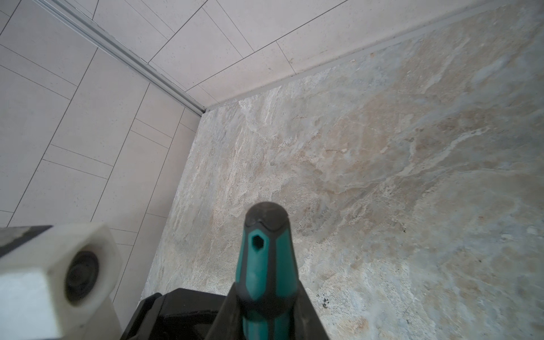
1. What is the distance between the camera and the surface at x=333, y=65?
37.4 cm, roughly.
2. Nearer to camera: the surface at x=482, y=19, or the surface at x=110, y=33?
The surface at x=482, y=19 is closer.
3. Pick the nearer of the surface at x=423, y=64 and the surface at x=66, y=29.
The surface at x=423, y=64 is in front.
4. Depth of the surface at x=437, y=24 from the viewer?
Its depth is about 27.8 cm.
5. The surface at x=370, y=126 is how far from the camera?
About 28.9 cm.
